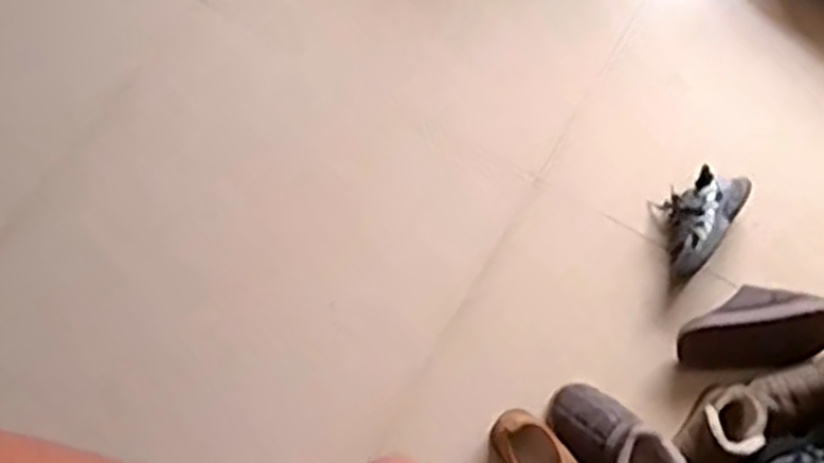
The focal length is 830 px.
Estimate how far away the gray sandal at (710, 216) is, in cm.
155.0
